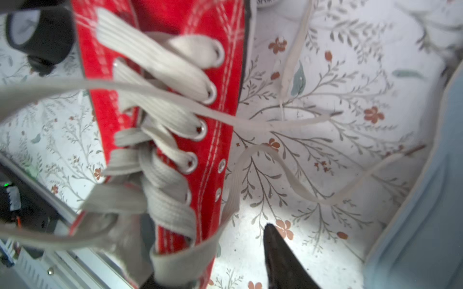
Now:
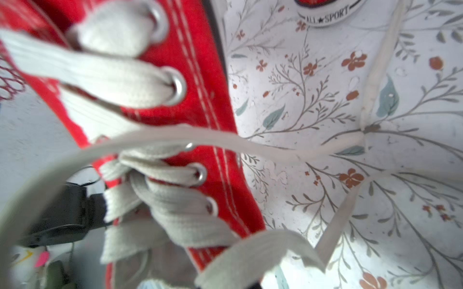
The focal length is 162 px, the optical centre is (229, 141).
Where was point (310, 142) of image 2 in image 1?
[241, 116]
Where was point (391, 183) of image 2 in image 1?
[297, 148]
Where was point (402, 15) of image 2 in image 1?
[311, 13]
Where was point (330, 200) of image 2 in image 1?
[255, 166]
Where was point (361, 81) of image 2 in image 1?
[281, 64]
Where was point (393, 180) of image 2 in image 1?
[298, 145]
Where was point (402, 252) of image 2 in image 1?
[301, 198]
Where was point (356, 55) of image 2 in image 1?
[279, 41]
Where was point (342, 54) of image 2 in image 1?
[269, 38]
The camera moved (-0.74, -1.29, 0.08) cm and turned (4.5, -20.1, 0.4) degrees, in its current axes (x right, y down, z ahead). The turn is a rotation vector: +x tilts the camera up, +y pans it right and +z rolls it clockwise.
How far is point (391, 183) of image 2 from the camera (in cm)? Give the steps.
Match in image 1: (297, 148)
Lens distortion: small
With the camera's turn undone = (297, 148) rotated by (-4.5, 20.1, -0.4) degrees = (380, 164)
Parallax in y = 164 − 183 = -19 px
Pixels from centre = 164 − 141 = 23 px
Depth = (focal length × move down − pixels from centre × move ahead) ÷ parallax = (162 × (-1.29) − 23 × 0.08) ÷ (-19) = (-208.98 − 1.84) ÷ (-19) = -210.82 ÷ (-19) = 11.1 cm
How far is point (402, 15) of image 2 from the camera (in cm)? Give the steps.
Match in image 1: (311, 13)
Lens distortion: small, but non-square pixels can throw off triangulation
Estimated depth ≈ 12.8 cm
